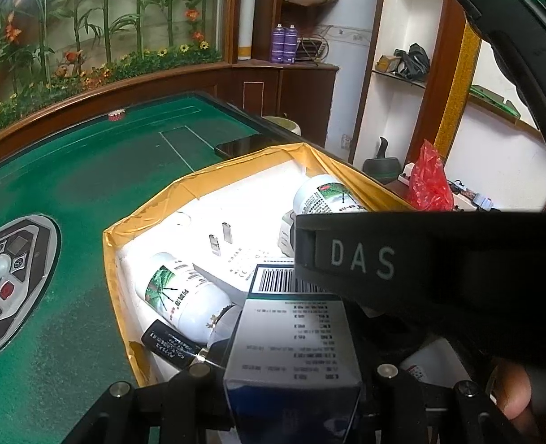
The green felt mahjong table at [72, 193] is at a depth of 275 millimetres.
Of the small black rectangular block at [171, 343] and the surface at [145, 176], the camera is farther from the surface at [145, 176].
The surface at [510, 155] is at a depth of 774 millimetres.
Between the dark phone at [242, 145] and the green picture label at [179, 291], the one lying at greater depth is the dark phone.
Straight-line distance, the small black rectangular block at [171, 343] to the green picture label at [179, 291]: 28 millimetres.
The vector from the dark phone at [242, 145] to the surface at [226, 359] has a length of 303 millimetres.
